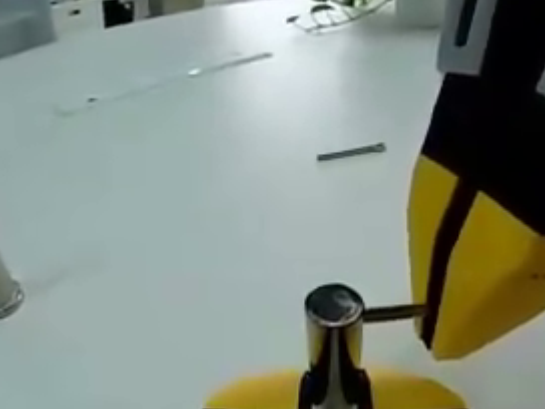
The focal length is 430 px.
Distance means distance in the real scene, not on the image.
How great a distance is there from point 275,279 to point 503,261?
128 mm

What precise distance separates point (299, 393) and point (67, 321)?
126 millimetres

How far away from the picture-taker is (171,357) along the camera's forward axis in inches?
6.10

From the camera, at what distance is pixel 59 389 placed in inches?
5.50

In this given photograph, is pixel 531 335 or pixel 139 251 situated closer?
pixel 531 335

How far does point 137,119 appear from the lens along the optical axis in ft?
1.219

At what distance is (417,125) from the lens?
1.091 feet

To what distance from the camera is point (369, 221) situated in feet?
0.733

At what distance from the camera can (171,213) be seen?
0.240 metres

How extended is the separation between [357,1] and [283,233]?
628mm

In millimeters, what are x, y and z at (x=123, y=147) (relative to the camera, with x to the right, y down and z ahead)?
(-119, -44, 320)

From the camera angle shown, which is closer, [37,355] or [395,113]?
[37,355]

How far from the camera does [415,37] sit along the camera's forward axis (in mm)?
673

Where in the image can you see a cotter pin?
(391, 313)

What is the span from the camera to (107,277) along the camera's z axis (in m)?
0.194

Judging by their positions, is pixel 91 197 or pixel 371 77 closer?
pixel 91 197

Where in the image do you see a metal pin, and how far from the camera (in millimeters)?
(333, 341), 93 millimeters

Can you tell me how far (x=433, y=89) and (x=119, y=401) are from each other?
414 millimetres

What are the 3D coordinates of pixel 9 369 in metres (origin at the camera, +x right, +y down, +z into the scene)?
(-0.114, 0.070, 0.145)
